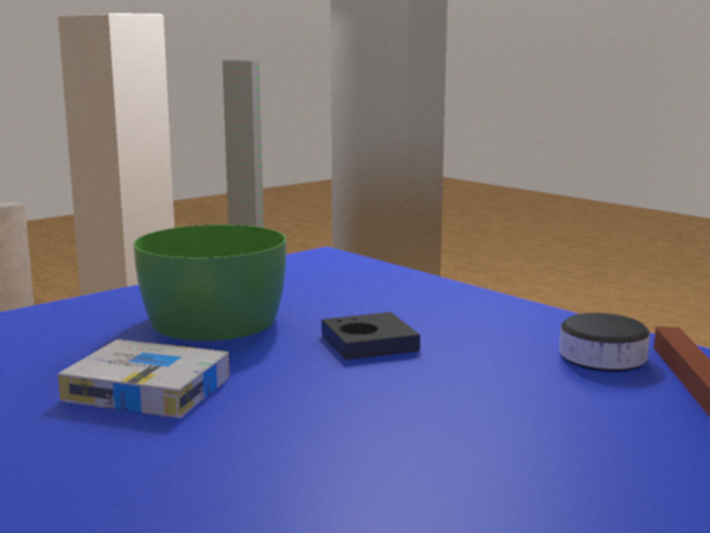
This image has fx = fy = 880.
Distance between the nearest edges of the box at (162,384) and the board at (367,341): 11.8 centimetres
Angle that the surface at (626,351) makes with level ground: 90°
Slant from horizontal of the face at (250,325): 72°
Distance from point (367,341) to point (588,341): 21.3 centimetres
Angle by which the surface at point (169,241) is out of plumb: 2°
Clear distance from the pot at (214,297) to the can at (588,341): 30.0 centimetres
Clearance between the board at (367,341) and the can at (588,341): 13.9 centimetres
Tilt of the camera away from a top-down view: 75°
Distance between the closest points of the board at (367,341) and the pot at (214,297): 5.7 centimetres
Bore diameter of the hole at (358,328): 4.0 centimetres
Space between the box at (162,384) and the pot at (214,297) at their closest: 7.6 centimetres
